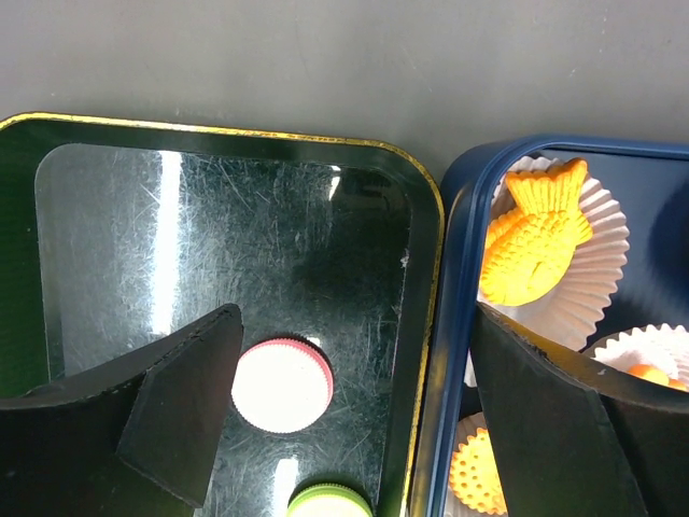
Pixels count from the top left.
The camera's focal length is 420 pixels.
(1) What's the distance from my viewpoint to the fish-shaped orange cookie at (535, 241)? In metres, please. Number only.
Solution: 0.172
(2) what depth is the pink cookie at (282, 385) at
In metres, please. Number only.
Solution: 0.192
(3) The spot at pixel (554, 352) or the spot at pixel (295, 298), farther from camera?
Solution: spot at pixel (295, 298)
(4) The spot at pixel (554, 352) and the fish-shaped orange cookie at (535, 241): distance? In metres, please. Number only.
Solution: 0.087
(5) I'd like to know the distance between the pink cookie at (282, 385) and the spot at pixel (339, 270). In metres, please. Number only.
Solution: 0.059
